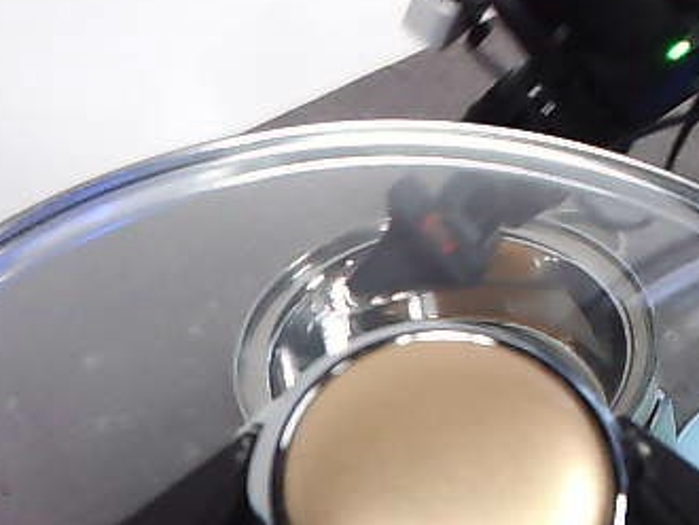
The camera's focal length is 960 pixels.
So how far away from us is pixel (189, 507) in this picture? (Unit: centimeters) Maybe 10.5 cm.
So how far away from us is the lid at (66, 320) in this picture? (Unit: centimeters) Maybe 17.7 cm.
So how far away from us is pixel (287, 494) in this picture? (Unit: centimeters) Maybe 10.1 cm.
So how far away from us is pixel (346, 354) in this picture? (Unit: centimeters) Maybe 11.3 cm.
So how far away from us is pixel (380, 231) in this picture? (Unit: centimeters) Maybe 18.8 cm.
